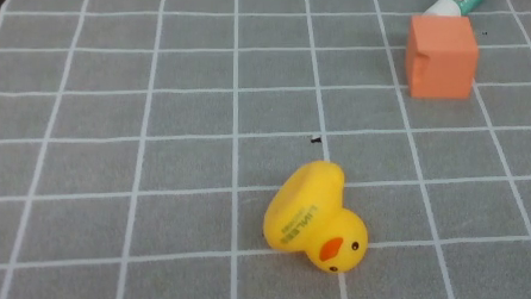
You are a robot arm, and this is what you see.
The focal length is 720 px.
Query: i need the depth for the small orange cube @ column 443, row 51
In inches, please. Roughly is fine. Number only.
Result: 17
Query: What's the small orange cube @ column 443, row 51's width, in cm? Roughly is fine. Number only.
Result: 4
